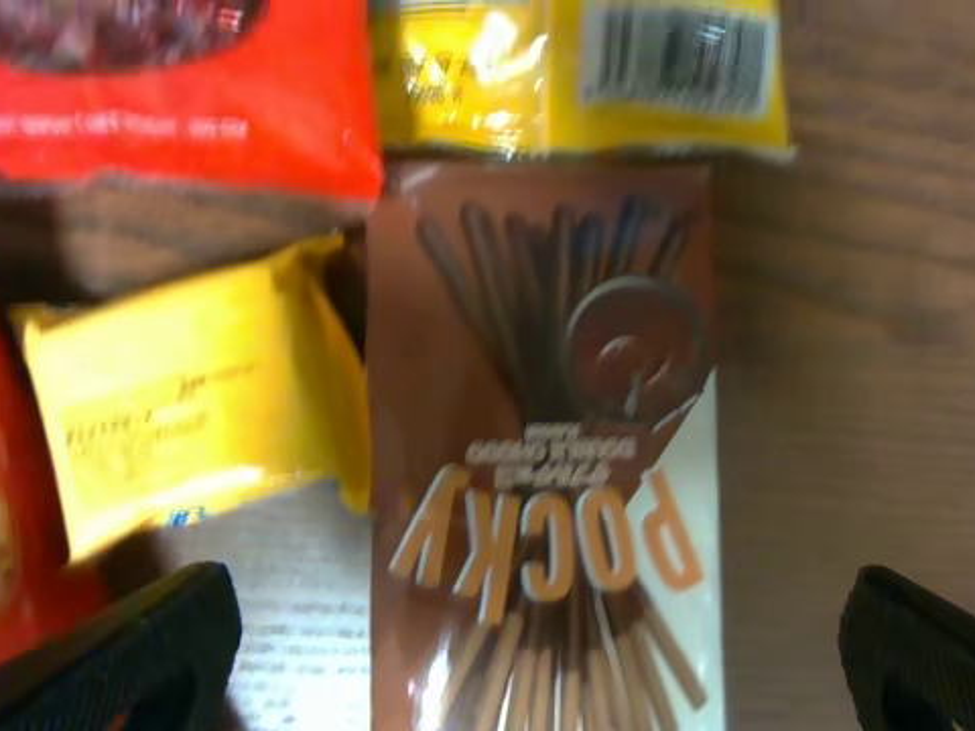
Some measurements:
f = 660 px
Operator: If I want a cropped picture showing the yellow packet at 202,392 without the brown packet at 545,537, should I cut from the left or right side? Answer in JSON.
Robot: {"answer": "right"}
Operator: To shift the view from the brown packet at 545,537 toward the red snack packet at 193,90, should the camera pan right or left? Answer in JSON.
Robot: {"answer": "left"}
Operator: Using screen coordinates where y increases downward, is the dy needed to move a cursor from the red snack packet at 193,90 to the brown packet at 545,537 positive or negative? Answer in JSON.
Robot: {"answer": "positive"}
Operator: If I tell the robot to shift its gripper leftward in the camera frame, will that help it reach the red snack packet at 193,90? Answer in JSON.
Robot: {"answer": "yes"}
